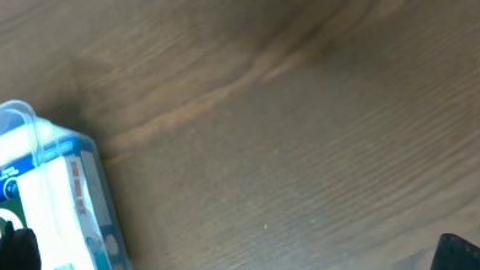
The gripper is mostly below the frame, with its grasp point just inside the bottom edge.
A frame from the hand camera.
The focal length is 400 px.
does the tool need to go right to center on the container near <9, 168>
Nope
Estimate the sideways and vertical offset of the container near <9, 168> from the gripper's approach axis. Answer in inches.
Left by 8.1 inches, down by 4.7 inches
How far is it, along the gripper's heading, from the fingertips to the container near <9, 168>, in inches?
Around 9.1 inches
